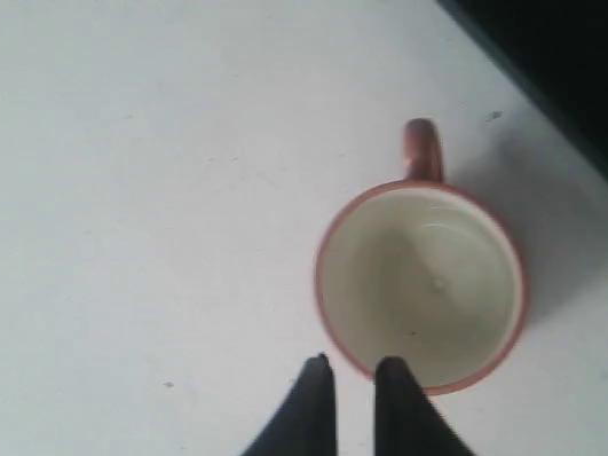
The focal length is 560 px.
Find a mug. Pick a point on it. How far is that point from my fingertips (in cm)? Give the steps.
Where the fingertips would meet: pixel (353, 399), depth ≈ 12.0 cm
Mug: pixel (420, 281), depth ≈ 26.3 cm
Ahead = object depth − fingertip depth = 26.3 − 12.0 = 14.3 cm
Right of the fingertips ≈ 3.3 cm
Down from the fingertips ≈ -1.7 cm
Distance = √(ahead² + right² + down²) = √(14.3² + 3.3² + (-1.7)²) = 14.8 cm
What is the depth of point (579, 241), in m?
0.280
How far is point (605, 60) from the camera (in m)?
0.279
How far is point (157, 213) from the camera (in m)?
0.346
